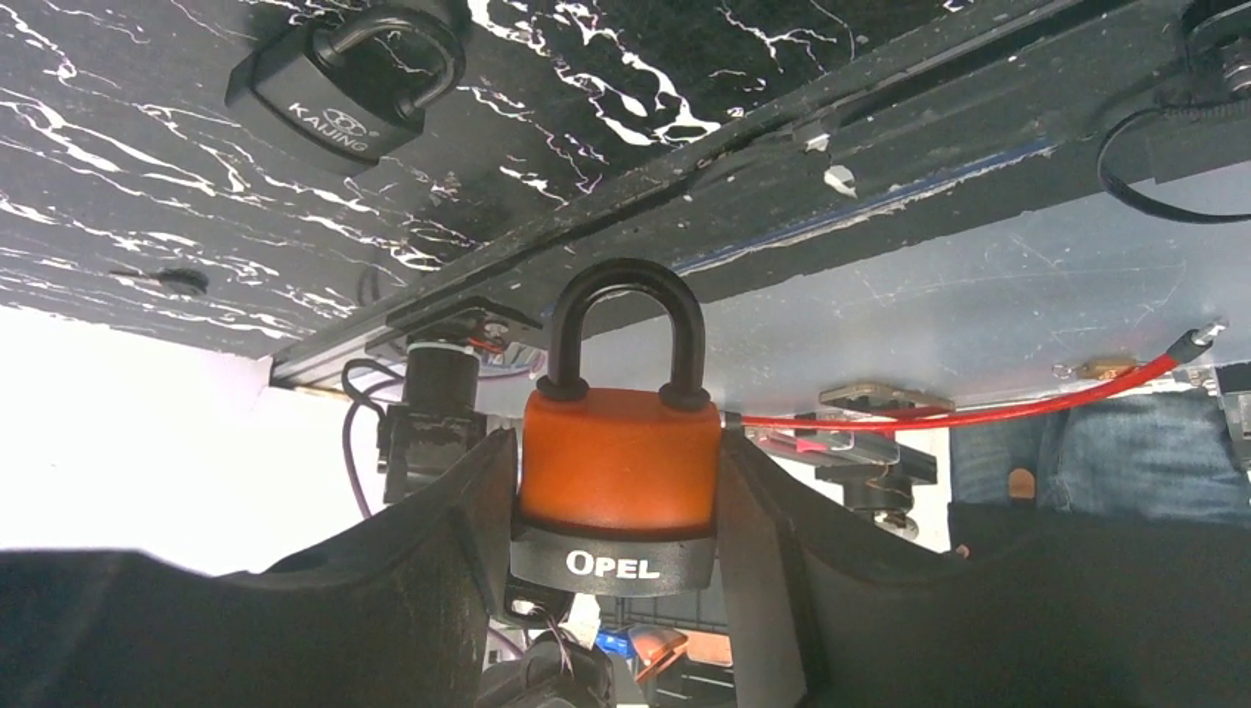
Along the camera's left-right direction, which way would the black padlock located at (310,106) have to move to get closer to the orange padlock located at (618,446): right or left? right
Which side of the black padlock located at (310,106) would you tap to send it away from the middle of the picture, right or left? right
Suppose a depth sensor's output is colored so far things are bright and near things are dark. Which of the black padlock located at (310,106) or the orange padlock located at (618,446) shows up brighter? the black padlock
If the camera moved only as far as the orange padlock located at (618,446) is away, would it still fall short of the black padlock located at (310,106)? yes
